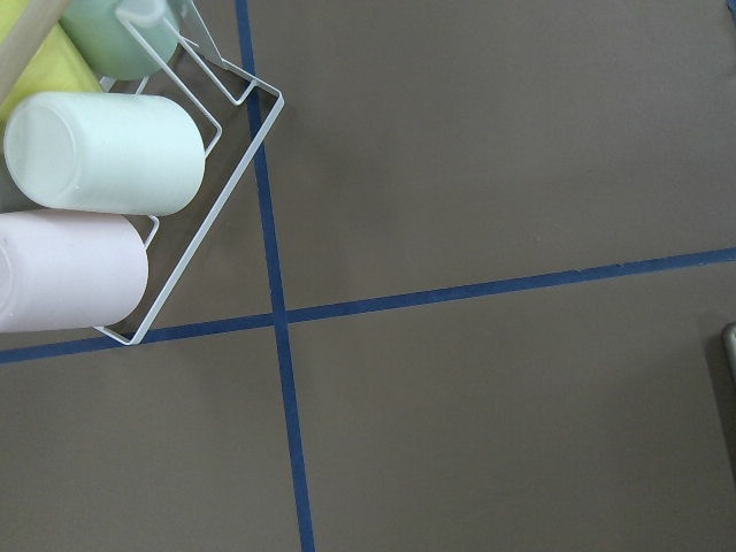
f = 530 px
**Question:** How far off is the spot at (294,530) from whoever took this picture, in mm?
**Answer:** 395 mm

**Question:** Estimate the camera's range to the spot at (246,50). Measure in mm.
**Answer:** 434 mm

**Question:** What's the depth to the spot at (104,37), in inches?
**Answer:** 12.0 in

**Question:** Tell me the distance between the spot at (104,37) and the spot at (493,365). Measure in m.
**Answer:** 0.335 m

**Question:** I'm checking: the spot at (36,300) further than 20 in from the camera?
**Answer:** No

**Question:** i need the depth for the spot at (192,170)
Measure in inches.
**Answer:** 12.7 in

